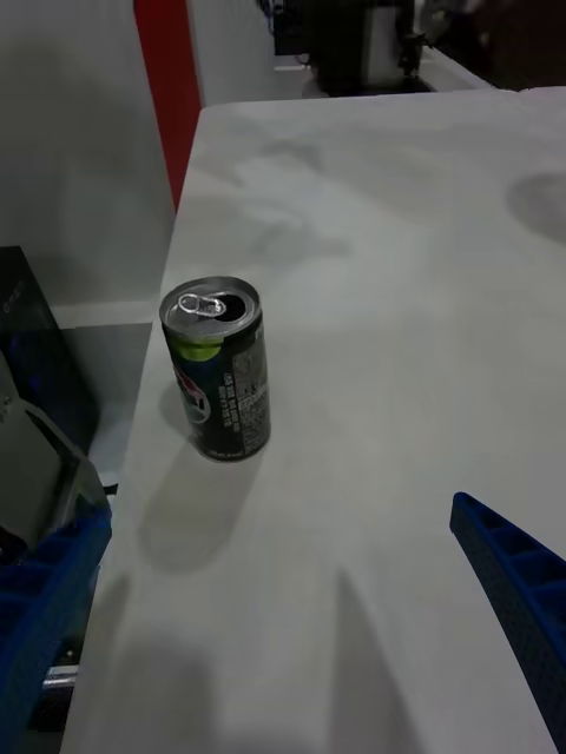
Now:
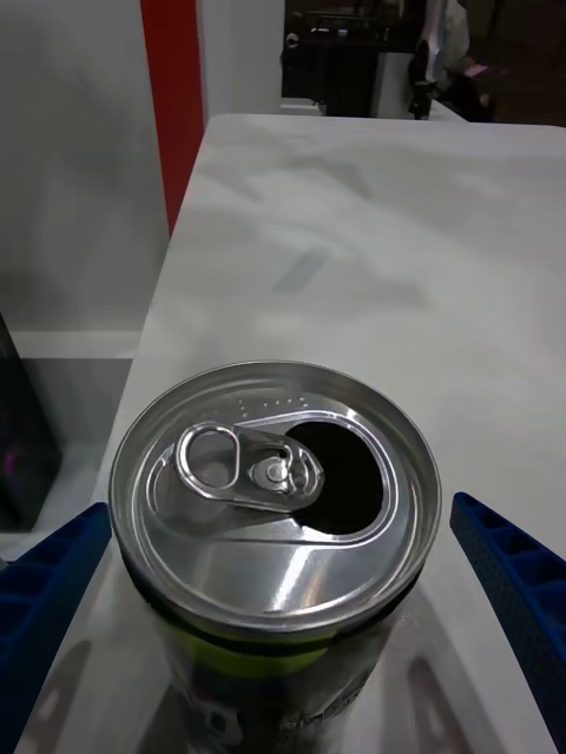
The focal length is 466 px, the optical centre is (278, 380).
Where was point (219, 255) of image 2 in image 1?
[210, 230]
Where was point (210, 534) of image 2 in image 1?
[190, 322]
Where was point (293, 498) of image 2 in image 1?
[215, 313]
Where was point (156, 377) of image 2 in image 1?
hidden
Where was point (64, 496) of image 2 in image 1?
[105, 445]
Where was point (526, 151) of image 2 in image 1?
[466, 118]
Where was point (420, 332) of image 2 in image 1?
[341, 272]
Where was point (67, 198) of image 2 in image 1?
[87, 187]
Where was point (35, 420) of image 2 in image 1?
[76, 380]
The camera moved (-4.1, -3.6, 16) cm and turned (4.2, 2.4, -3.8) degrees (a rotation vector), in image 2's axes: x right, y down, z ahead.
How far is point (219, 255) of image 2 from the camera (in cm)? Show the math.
Same point in image 1: (210, 230)
Lens distortion: small
Without the rotation = (210, 230) rotated by (-4.2, -2.4, 3.8) degrees = (200, 261)
Shift in x = 200 - 219 = -19 px
Pixels from centre = 200 - 278 = -78 px
Depth = (focal length × move right - pixels from centre × move ahead) / shift = (466 × (-4.1) - (-78) × 16) / (-19) = (-1910.6 - (-1248)) / (-19) = -662.6 / (-19) = 34.9 cm
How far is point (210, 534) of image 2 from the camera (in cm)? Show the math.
Same point in image 1: (190, 322)
Lens distortion: small
Without the rotation = (190, 322) rotated by (-4.2, -2.4, 3.8) degrees = (173, 350)
Shift in y = 350 - 534 = -184 px
Pixels from centre = 350 - 380 = -30 px
Depth = (focal length × move down - pixels from centre × move ahead) / shift = (466 × (-3.6) - (-30) × 16) / (-184) = (-1677.6 - (-480)) / (-184) = -1197.6 / (-184) = 6.5 cm
